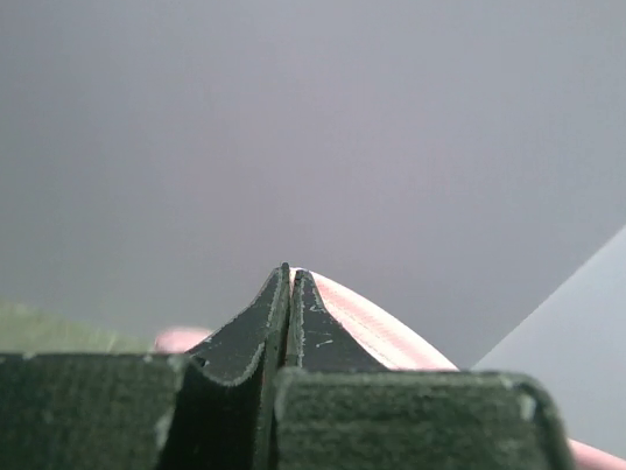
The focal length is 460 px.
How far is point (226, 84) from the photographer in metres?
0.629

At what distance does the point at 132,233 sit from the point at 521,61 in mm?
664

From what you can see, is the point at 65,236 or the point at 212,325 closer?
the point at 65,236

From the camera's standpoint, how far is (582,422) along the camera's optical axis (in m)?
0.858

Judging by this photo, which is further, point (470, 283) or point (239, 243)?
point (470, 283)

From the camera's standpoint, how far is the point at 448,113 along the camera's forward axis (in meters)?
0.701

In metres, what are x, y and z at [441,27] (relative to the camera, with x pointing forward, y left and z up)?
(0.623, -0.178, 0.288)

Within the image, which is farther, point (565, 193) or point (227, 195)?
point (565, 193)

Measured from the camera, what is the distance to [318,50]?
2.033 ft

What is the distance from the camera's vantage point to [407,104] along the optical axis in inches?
26.90

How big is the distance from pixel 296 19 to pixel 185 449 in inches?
24.75

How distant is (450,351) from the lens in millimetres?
1066

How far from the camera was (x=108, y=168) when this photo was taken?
0.676 m

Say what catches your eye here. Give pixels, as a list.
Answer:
- pink cloth (373,329)

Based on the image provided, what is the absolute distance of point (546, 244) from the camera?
2.964ft

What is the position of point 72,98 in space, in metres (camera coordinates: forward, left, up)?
(0.610, 0.325, 0.185)

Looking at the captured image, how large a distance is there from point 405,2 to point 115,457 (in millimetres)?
668

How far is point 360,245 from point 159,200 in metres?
0.357
